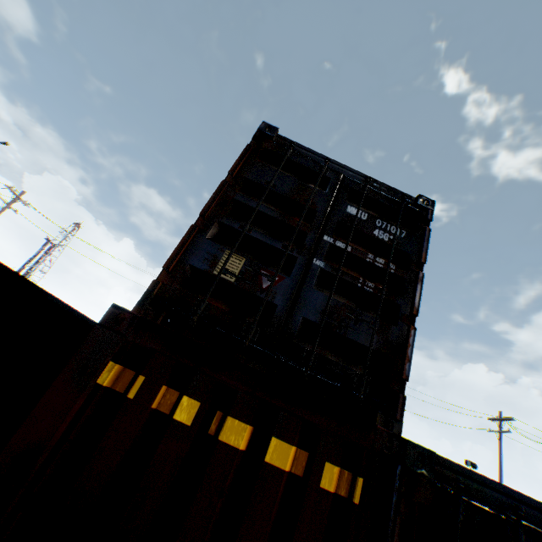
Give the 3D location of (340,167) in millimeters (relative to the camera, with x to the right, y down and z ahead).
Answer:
(953, -1432, 3740)

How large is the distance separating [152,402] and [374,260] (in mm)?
2642

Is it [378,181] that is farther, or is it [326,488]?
[378,181]

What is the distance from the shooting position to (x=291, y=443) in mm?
2037

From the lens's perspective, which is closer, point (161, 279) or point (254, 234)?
point (161, 279)

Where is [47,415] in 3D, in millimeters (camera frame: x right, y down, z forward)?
(-1501, 967, 1815)

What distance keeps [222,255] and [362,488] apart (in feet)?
7.50

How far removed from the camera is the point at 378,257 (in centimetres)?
322

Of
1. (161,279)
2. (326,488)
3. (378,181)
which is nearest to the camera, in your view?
(326,488)

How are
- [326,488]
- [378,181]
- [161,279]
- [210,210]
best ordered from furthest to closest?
[378,181]
[210,210]
[161,279]
[326,488]

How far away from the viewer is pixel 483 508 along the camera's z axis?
7.05ft

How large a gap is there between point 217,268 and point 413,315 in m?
2.16

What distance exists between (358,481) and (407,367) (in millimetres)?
1124

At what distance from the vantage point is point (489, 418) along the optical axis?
20.7 m

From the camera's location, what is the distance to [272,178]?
11.0ft

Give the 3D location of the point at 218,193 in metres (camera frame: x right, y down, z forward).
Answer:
(-0.60, -0.88, 3.07)

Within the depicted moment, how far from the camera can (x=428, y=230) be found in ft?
11.4

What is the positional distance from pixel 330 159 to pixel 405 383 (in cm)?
283

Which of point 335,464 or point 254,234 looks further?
point 254,234

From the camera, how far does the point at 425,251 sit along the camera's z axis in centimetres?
331

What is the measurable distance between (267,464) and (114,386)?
1.25 m

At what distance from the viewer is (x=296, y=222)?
126 inches

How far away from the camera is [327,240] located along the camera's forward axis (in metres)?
3.16
